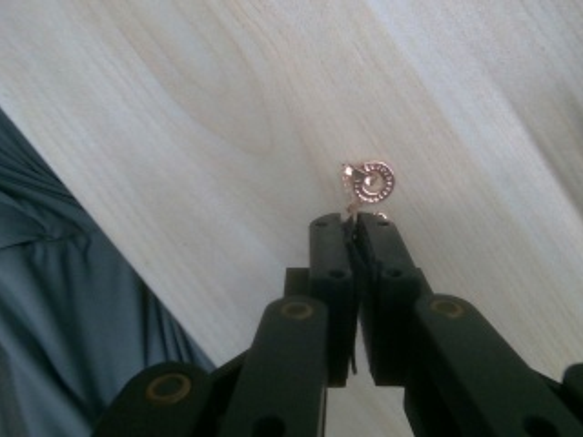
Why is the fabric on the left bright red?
It isn't; it's dark blue-grey.
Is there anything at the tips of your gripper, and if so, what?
A small, shiny copper-coloured piece
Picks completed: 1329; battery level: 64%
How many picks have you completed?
I have completed 1329 picks.
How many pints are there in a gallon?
Eight pints
Estimate how far from the lens the small rose-gold spiral ornament at 368,182 is. Report lengths in millimetres.
About 117 mm.
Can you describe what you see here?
My dark gripper is over a pale wood-grain surface with a small, shiny, copper-coloured round object at its fingertips, and some dark blue-grey fabric is at the left.
What is the depth value of the wooden table at 518,137 in millimetres?
About 107 mm.
Depth reading at the spot at pixel 130,215 in millimetres?
About 133 mm.
